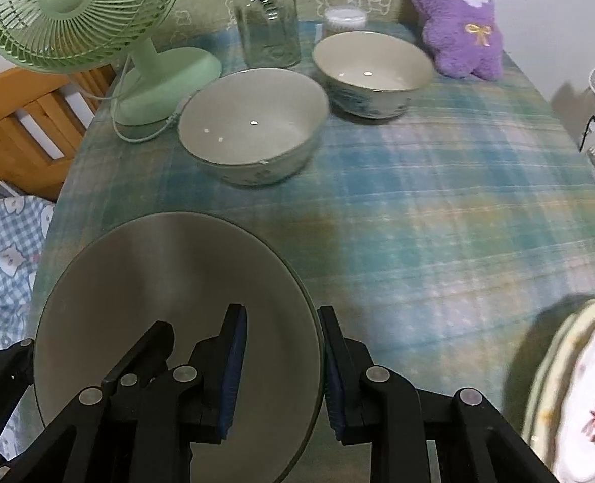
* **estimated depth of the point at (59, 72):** 8.7 in
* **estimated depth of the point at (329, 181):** 11.2 in
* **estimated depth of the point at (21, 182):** 24.1 in
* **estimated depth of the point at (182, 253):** 5.2 in
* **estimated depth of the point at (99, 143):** 13.4 in
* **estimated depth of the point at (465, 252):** 9.6 in
